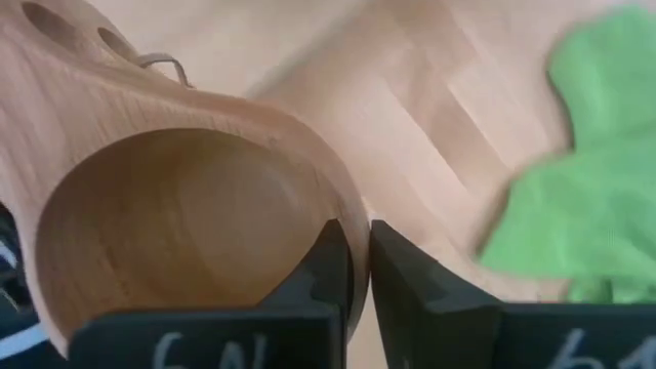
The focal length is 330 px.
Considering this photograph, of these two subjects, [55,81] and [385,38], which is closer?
[55,81]

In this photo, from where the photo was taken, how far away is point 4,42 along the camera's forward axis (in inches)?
3.18

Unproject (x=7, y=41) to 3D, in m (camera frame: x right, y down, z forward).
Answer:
(-0.079, -0.035, 0.081)

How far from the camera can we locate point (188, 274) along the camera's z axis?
0.14 m

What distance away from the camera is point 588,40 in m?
0.33

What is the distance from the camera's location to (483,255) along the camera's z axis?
0.36 m

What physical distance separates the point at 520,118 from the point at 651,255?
0.634 feet

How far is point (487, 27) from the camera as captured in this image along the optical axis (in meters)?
0.35

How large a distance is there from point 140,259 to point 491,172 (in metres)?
0.34

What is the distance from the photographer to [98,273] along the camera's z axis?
0.382 ft

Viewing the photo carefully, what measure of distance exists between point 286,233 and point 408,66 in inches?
10.77

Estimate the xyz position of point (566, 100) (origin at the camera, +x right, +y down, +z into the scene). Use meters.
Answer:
(0.250, -0.086, 0.342)

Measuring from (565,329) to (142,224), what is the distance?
137mm

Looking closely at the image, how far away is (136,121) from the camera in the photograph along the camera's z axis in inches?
3.31

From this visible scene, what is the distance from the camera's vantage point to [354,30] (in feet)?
1.16

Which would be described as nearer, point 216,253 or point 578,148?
point 216,253

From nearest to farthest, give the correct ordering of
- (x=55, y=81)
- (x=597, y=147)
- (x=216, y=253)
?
1. (x=55, y=81)
2. (x=216, y=253)
3. (x=597, y=147)
